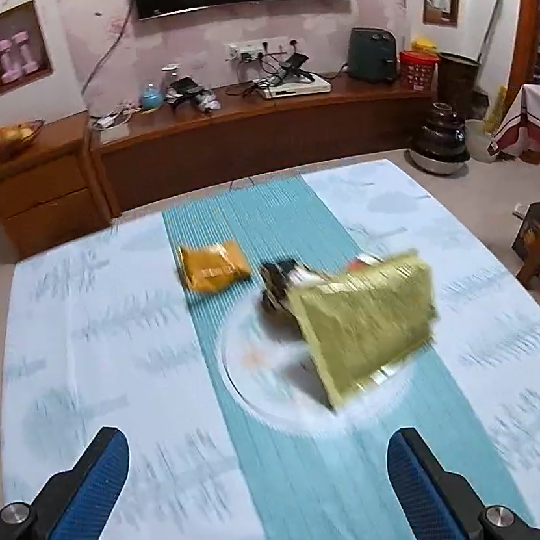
To narrow the gap between the teal striped runner @ x=320, y=513 and the orange snack packet @ x=212, y=268 by nudging only the orange snack packet @ x=212, y=268, which side of the orange snack packet @ x=212, y=268 do you touch, right or left, in the camera's view? Answer: Left.
The large gold foil bag @ x=368, y=321 would end up on which side, right or left, if the picture were turned through 180°? Answer: Left.
If the large gold foil bag @ x=368, y=321 were pushed a little toward the right edge of the frame, would it get farther from the centre? Answer: Yes.
Moving from the orange snack packet @ x=212, y=268 to the teal striped runner @ x=320, y=513, does the horizontal pixel coordinate increase? Answer: Yes.
In a depth map coloured red for near and blue for far, would the teal striped runner @ x=320, y=513 be redder than the orange snack packet @ x=212, y=268? Answer: Yes.
